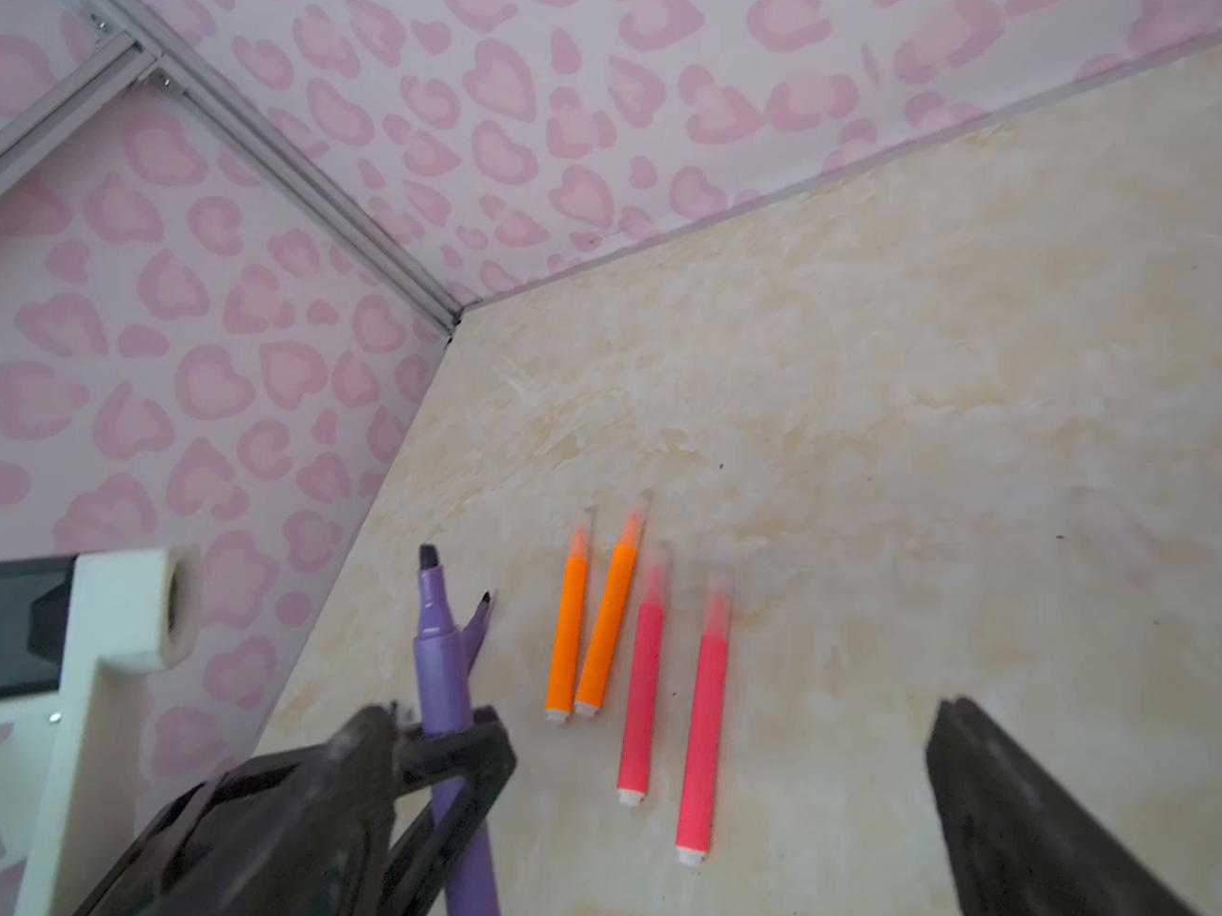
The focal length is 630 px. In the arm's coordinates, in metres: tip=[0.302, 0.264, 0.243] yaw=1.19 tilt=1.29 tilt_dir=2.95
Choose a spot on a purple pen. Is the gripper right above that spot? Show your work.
Purple pen: pixel (436, 679)
Spot straight below the gripper: (1001, 910)
Offset right in the image ≈ -0.110 m
Offset up in the image ≈ 0.044 m
Image right, in the arm's axes = (cos(yaw), sin(yaw)) = (cos(1.19), sin(1.19)) = (0.372, 0.928)
Image up, in the arm's axes = (-sin(yaw), cos(yaw)) = (-0.928, 0.372)
Move = offset right * image right + offset up * image up = -0.110 * (0.372, 0.928) + 0.044 * (-0.928, 0.372) = (-0.082, -0.086) m
New position = tip + move = (0.302, 0.264) + (-0.082, -0.086) = (0.220, 0.178) m
Length of the move = sqrt((-0.082)^2 + (-0.086)^2) = 0.119 m
Lined up (within 0.02 m)? 0.119 >= 0.02, so no
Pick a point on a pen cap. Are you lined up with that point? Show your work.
Pen cap: pixel (718, 589)
Spot straight below the gripper: (1001, 910)
Offset right in the image ≈ -0.105 m
Offset up in the image ≈ 0.146 m
Image right, in the arm's axes = (cos(yaw), sin(yaw)) = (cos(1.19), sin(1.19)) = (0.372, 0.928)
Image up, in the arm's axes = (-sin(yaw), cos(yaw)) = (-0.928, 0.372)
Move = offset right * image right + offset up * image up = -0.105 * (0.372, 0.928) + 0.146 * (-0.928, 0.372) = (-0.175, -0.043) m
New position = tip + move = (0.302, 0.264) + (-0.175, -0.043) = (0.127, 0.221) m
Length of the move = sqrt((-0.175)^2 + (-0.043)^2) = 0.180 m
Lined up (within 0.02 m)? 0.180 >= 0.02, so no
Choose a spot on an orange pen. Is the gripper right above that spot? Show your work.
Orange pen: pixel (605, 632)
Spot straight below the gripper: (1001, 910)
Offset right in the image ≈ -0.183 m
Offset up in the image ≈ 0.139 m
Image right, in the arm's axes = (cos(yaw), sin(yaw)) = (cos(1.19), sin(1.19)) = (0.372, 0.928)
Image up, in the arm's axes = (-sin(yaw), cos(yaw)) = (-0.928, 0.372)
Move = offset right * image right + offset up * image up = -0.183 * (0.372, 0.928) + 0.139 * (-0.928, 0.372) = (-0.197, -0.118) m
New position = tip + move = (0.302, 0.264) + (-0.197, -0.118) = (0.105, 0.146) m
Length of the move = sqrt((-0.197)^2 + (-0.118)^2) = 0.230 m
Lined up (within 0.02 m)? 0.230 >= 0.02, so no
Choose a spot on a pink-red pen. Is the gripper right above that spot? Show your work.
Pink-red pen: pixel (656, 557)
Spot straight below the gripper: (1001, 910)
Offset right in the image ≈ -0.151 m
Offset up in the image ≈ 0.182 m
Image right, in the arm's axes = (cos(yaw), sin(yaw)) = (cos(1.19), sin(1.19)) = (0.372, 0.928)
Image up, in the arm's axes = (-sin(yaw), cos(yaw)) = (-0.928, 0.372)
Move = offset right * image right + offset up * image up = -0.151 * (0.372, 0.928) + 0.182 * (-0.928, 0.372) = (-0.225, -0.072) m
New position = tip + move = (0.302, 0.264) + (-0.225, -0.072) = (0.077, 0.192) m
Length of the move = sqrt((-0.225)^2 + (-0.072)^2) = 0.236 m
Lined up (within 0.02 m)? 0.236 >= 0.02, so no
